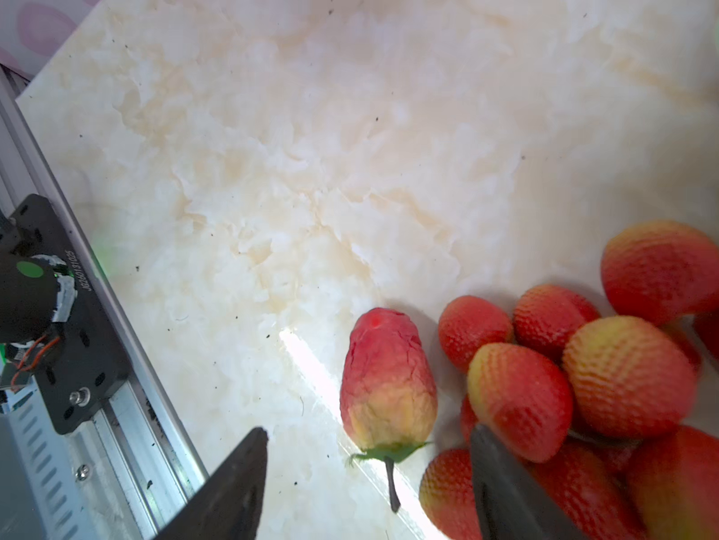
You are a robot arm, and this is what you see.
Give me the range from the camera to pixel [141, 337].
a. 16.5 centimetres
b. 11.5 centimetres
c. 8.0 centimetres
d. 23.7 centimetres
d. 23.7 centimetres
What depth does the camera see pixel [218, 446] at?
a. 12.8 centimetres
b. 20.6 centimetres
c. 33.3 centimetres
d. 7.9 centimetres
b. 20.6 centimetres
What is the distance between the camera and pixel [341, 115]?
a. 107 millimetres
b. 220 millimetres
b. 220 millimetres
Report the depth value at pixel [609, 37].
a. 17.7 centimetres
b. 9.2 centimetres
a. 17.7 centimetres
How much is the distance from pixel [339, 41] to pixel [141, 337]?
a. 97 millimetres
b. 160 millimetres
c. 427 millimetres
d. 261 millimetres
d. 261 millimetres
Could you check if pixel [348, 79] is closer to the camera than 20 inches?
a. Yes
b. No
a. Yes
